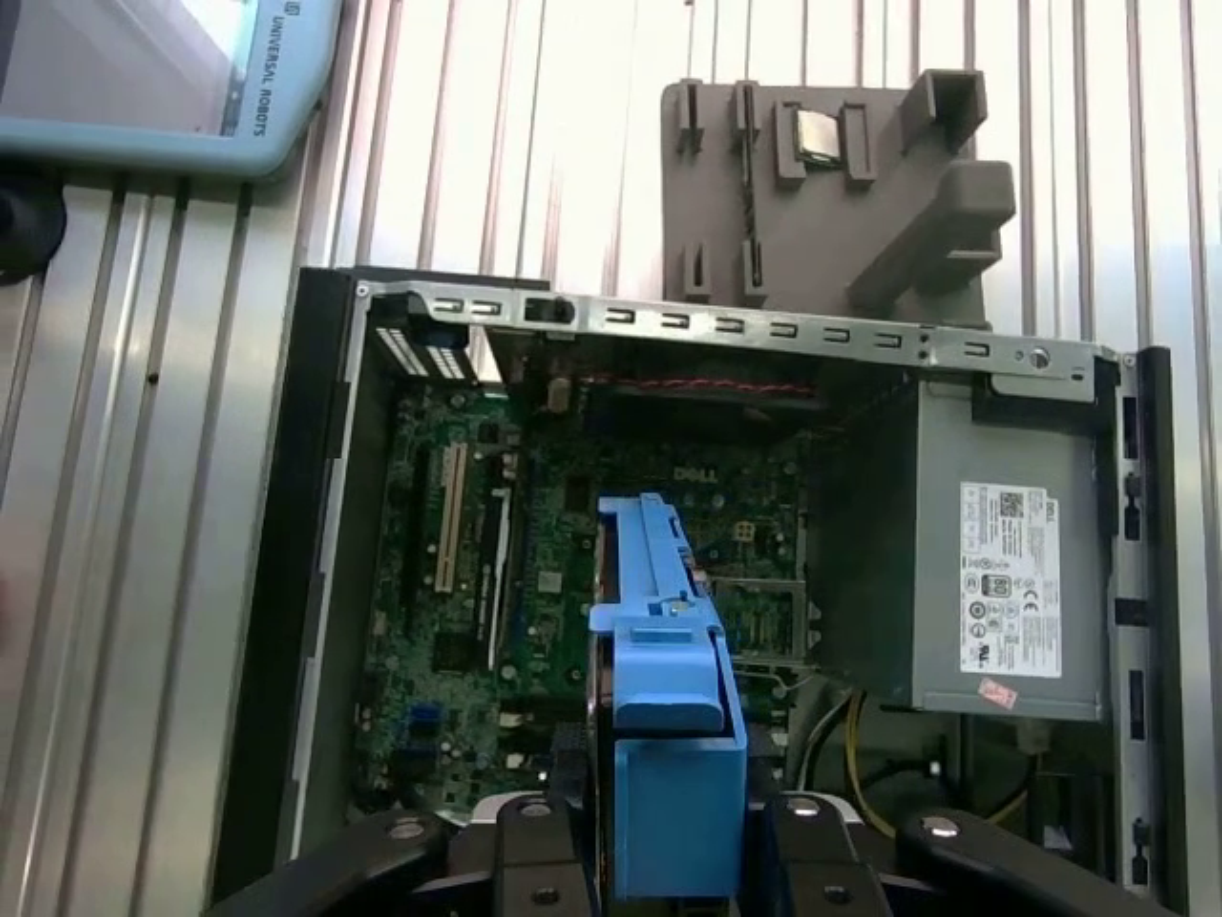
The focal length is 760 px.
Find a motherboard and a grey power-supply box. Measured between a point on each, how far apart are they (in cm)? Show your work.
Motherboard: at (556, 575), depth ~ 44.2 cm
Grey power-supply box: at (1003, 562), depth ~ 31.1 cm
Offset in the image plane ~ 19.5 cm
Depth offset = 44.2 - 31.1 = 13.1 cm
Total distance = sqrt(offset in the image plane**2 + depth offset**2) = sqrt(19.5**2 + 13.1**2) = 23.5 cm
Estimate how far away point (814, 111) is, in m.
0.496
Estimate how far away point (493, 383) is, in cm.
45.7
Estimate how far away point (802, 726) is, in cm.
44.2
